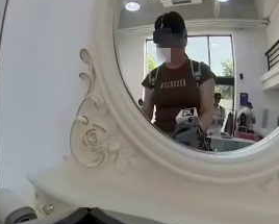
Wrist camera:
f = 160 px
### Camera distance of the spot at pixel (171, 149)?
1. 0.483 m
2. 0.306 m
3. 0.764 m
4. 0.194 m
2. 0.306 m

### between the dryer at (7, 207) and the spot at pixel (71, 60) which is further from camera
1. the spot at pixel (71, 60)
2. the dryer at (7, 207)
1. the spot at pixel (71, 60)

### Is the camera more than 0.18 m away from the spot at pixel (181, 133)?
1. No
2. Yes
2. Yes

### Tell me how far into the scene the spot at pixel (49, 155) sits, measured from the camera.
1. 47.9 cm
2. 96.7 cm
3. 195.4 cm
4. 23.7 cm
1. 47.9 cm

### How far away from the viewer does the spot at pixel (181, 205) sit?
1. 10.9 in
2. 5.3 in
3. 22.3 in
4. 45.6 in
1. 10.9 in

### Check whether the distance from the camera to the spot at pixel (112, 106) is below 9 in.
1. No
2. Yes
1. No

